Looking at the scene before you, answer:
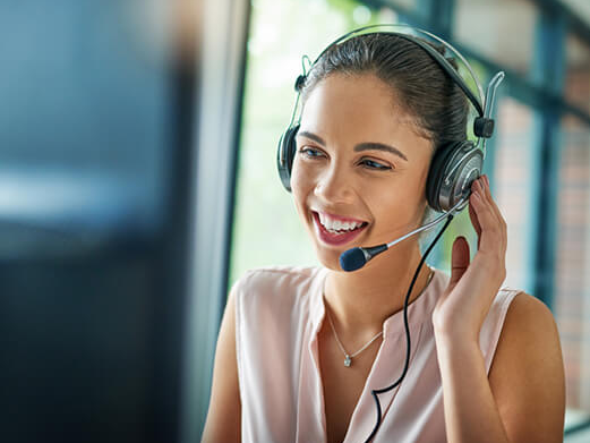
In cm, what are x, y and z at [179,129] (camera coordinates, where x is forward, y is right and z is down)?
(182, -38, -31)

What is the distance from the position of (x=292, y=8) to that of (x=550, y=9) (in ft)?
5.23

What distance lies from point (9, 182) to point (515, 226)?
270 cm

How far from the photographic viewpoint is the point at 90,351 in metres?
1.52

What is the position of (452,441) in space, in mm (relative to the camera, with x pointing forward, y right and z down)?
(822, 233, 325)

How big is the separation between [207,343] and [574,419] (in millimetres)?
1363

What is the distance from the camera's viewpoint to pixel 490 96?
0.94 metres

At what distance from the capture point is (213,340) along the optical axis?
2023mm

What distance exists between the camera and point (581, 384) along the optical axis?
247cm

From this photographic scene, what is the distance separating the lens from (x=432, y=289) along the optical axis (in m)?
1.04

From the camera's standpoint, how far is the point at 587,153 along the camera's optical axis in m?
2.67

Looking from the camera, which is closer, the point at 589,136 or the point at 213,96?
the point at 213,96

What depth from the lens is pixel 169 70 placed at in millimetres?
1759

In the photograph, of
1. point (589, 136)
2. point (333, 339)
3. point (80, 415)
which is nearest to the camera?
point (333, 339)

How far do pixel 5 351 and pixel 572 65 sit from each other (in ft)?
8.84

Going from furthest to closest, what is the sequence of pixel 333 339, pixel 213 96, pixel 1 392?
pixel 213 96
pixel 1 392
pixel 333 339

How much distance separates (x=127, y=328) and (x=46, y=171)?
1.93ft

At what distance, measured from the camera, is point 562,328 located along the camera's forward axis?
276cm

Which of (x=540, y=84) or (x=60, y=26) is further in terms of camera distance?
(x=540, y=84)

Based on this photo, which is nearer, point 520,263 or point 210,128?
point 210,128

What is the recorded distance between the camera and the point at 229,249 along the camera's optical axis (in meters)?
2.06

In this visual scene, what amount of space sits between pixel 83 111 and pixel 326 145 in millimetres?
859

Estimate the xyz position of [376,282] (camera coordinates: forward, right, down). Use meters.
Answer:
(1.00, 0.15, 0.11)
